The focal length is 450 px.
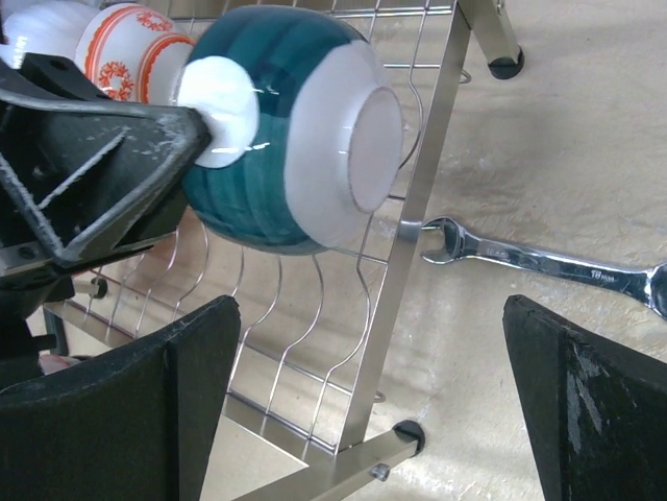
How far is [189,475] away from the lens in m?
0.112

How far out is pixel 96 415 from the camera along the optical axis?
0.252 ft

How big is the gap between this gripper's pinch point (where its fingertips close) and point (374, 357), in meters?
0.112

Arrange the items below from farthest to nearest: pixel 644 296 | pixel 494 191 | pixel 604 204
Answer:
pixel 494 191 → pixel 604 204 → pixel 644 296

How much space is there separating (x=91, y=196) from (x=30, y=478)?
0.152 m

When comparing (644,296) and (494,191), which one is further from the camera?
(494,191)

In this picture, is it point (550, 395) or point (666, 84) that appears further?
point (666, 84)

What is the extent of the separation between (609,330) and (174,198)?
0.238 meters

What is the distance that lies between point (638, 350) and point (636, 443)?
0.666 ft

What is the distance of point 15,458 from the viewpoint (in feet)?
0.201

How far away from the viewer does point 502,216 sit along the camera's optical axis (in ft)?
0.935

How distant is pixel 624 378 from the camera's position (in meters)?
0.076

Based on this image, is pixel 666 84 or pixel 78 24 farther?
pixel 78 24

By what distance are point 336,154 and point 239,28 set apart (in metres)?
0.059

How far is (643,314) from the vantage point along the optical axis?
23.4cm

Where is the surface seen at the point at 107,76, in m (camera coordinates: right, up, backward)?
(-0.143, 0.110, -0.302)

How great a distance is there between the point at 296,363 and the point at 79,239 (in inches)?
8.18

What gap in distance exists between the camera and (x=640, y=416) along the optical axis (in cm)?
6.9

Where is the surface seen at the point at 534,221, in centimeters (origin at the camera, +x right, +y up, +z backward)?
(12.6, 1.8, -27.4)

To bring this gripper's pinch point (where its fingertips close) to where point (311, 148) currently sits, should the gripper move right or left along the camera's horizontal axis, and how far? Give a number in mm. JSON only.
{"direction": "left", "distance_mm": 21}

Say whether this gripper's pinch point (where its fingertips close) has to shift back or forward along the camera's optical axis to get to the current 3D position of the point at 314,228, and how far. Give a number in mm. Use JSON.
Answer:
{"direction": "forward", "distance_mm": 40}

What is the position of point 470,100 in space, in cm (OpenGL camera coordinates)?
(9.5, 10.4, -30.8)

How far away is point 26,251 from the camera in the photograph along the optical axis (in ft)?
0.631

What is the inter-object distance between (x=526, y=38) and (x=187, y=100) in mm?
233

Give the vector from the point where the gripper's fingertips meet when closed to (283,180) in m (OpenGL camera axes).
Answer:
(-0.031, 0.044, -0.023)

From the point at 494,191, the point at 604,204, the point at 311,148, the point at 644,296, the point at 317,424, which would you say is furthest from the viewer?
the point at 317,424

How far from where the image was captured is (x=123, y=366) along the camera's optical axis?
9.1 centimetres
